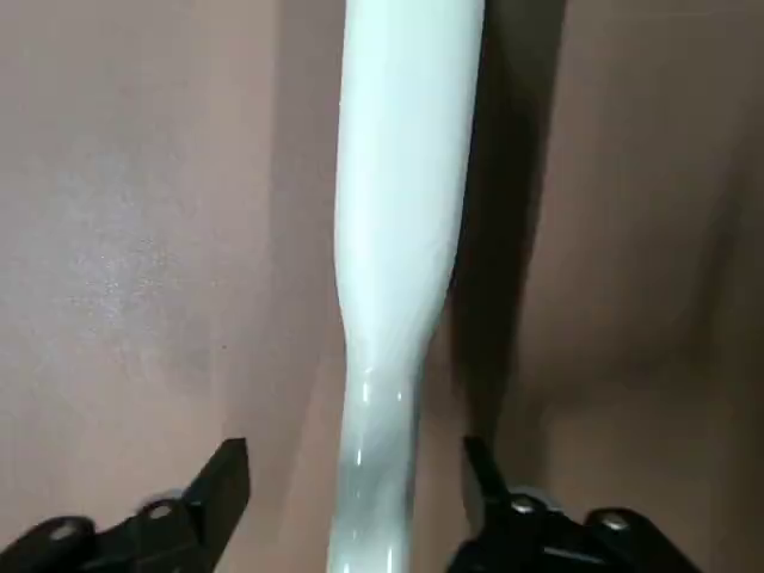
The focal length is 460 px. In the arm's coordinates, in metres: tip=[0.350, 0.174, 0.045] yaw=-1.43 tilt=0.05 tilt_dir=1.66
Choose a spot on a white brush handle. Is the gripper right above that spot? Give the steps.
White brush handle: pixel (412, 50)
Spot straight below the gripper: (358, 450)
Offset right in the image ≈ 0.019 m
Offset up in the image ≈ 0.120 m
Image right, in the arm's axes = (cos(yaw), sin(yaw)) = (cos(-1.43), sin(-1.43)) = (0.140, -0.990)
Image up, in the arm's axes = (-sin(yaw), cos(yaw)) = (0.990, 0.140)
Move = offset right · image right + offset up · image up = 0.019 · (0.140, -0.990) + 0.120 · (0.990, 0.140) = (0.121, -0.002) m
Target = tip + move = (0.350, 0.174) + (0.121, -0.002) = (0.471, 0.172) m
Length of the move = √(0.121² + (-0.002)²) = 0.121 m
Lined up (within 0.02 m)? 0.121 ≥ 0.02, so no
